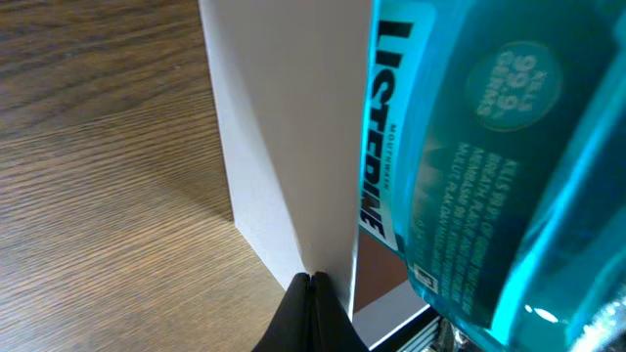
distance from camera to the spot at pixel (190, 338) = 0.19 m
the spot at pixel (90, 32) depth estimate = 0.10 m
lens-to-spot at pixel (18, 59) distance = 0.10 m
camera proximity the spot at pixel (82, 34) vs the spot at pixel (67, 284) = the spot at pixel (82, 34)
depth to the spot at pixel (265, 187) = 0.12 m
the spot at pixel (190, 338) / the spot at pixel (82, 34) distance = 0.17 m
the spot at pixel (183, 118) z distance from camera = 0.13 m
